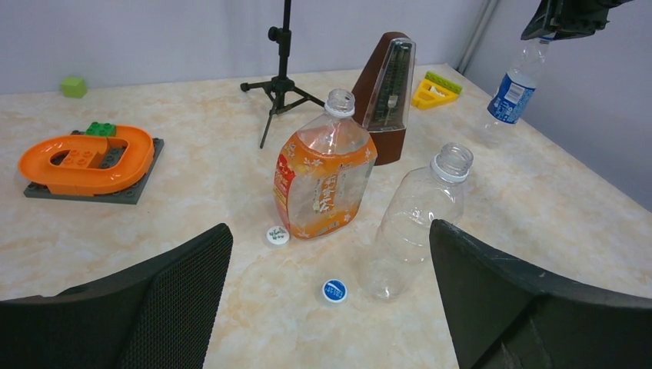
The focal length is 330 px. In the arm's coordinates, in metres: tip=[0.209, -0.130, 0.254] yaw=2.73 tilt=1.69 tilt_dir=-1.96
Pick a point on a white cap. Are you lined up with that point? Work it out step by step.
White cap: at (277, 232)
Spot straight below the gripper: below the picture
Gap right in the picture: about -0.033 m
Gap up in the picture: about 0.174 m
Picture right, in the arm's axes = (cos(yaw), sin(yaw)) = (cos(2.73), sin(2.73)) = (-0.916, 0.400)
Picture up, in the arm's axes = (-sin(yaw), cos(yaw)) = (-0.400, -0.916)
Move = gap right * picture right + gap up * picture up = -0.033 * (-0.916, 0.400) + 0.174 * (-0.400, -0.916) = (-0.039, -0.173) m
Target = tip + move = (0.209, -0.130) + (-0.039, -0.173) = (0.170, -0.303) m
Distance to move = sqrt((-0.039)^2 + (-0.173)^2) = 0.177 m
Lined up (within 0.02 m)? 0.177 >= 0.02, so no
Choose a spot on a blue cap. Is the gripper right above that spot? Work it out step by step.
Blue cap: at (334, 290)
Spot straight below the gripper: below the picture
Gap right in the picture: about 0.040 m
Gap up in the picture: about 0.100 m
Picture right, in the arm's axes = (cos(yaw), sin(yaw)) = (cos(2.73), sin(2.73)) = (-0.916, 0.400)
Picture up, in the arm's axes = (-sin(yaw), cos(yaw)) = (-0.400, -0.916)
Move = gap right * picture right + gap up * picture up = 0.040 * (-0.916, 0.400) + 0.100 * (-0.400, -0.916) = (-0.077, -0.076) m
Target = tip + move = (0.209, -0.130) + (-0.077, -0.076) = (0.132, -0.206) m
Distance to move = sqrt((-0.077)^2 + (-0.076)^2) = 0.108 m
Lined up (within 0.02 m)? 0.108 >= 0.02, so no
